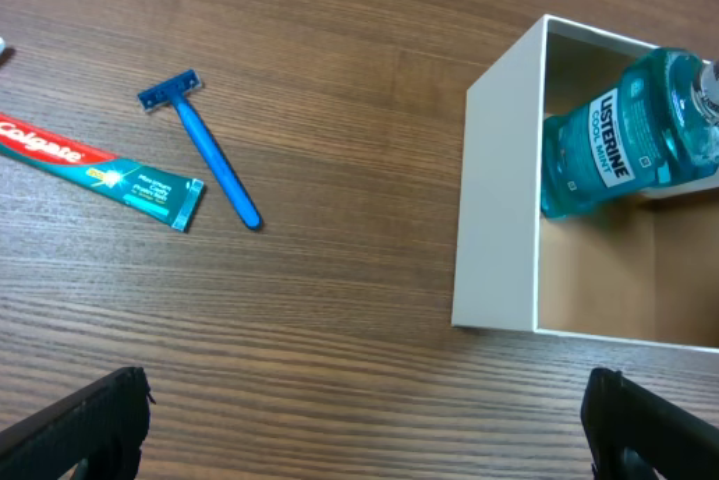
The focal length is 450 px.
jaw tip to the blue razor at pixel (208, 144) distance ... 23.7 centimetres
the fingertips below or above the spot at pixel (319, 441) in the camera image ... above
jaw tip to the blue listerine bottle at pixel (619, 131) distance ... 23.7 centimetres
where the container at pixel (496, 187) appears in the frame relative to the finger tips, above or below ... above
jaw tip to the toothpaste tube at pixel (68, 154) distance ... 26.2 centimetres
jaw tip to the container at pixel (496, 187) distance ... 21.5 centimetres
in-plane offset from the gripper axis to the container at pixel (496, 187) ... 8.1 centimetres right; 2.9 centimetres down
